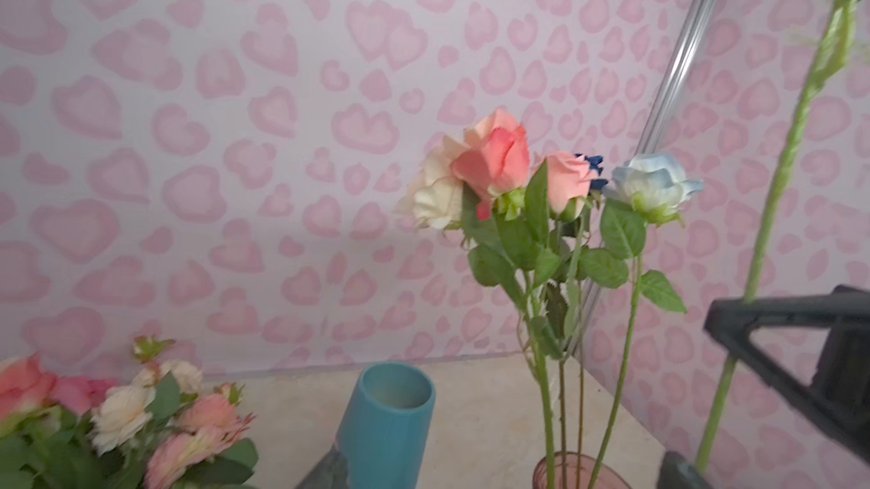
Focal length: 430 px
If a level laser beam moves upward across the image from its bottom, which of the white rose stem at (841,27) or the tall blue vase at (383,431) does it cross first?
the tall blue vase
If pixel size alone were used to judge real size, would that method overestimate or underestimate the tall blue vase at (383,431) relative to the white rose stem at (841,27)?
underestimate
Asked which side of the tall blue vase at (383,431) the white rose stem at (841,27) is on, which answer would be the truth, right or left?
right
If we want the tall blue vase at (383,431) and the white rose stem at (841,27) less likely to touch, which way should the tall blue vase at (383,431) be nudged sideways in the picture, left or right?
left
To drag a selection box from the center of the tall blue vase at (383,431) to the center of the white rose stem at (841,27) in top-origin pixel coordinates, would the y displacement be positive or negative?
negative
